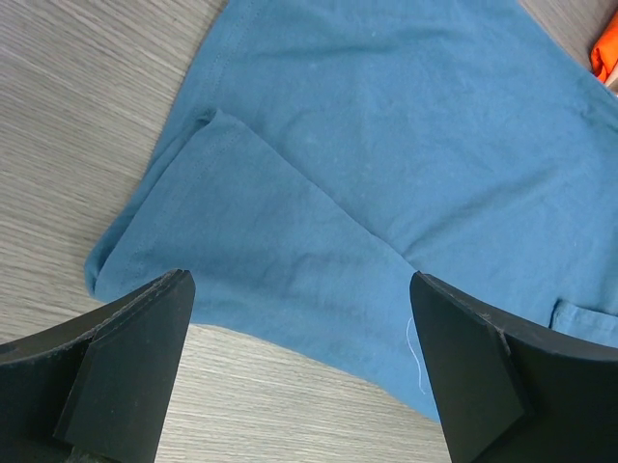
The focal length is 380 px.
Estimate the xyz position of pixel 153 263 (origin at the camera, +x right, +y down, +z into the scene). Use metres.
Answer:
(-0.086, 0.017, 0.207)

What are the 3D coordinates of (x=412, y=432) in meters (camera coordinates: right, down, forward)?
(0.093, 0.180, 0.341)

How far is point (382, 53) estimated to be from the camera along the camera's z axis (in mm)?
279

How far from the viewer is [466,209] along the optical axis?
335mm

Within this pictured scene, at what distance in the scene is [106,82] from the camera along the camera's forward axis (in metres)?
0.202

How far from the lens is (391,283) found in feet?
0.961

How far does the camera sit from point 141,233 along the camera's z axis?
0.204 m

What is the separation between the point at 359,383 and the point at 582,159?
0.352 meters

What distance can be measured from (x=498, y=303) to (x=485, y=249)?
6.2 centimetres

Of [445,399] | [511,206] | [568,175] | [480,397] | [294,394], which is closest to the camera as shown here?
[480,397]

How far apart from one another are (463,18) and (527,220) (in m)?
0.202

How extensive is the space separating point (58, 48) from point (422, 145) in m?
0.248

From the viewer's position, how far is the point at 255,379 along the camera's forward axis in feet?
0.862

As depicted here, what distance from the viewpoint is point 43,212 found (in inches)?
7.68

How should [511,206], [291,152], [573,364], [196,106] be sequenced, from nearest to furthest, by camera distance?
[573,364] < [196,106] < [291,152] < [511,206]

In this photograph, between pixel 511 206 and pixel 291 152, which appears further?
pixel 511 206

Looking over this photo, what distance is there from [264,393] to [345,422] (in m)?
0.081

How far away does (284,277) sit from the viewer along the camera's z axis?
24.7 cm

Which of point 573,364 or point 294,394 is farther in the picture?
point 294,394

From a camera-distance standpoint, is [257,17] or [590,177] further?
[590,177]

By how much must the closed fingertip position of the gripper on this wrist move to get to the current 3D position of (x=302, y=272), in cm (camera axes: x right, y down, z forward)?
(-0.1, 0.8, 10.4)

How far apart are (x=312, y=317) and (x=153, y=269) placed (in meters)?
0.109

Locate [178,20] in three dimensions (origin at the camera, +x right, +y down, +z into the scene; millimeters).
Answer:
(-75, -122, 214)

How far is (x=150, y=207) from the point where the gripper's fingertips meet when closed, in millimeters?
107

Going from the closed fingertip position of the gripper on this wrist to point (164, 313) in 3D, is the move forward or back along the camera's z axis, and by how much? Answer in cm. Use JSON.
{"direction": "back", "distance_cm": 3.0}

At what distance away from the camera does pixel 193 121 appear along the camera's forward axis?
22.3 centimetres

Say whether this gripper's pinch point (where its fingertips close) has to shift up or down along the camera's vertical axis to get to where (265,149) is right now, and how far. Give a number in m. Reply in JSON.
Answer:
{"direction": "up", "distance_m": 0.070}
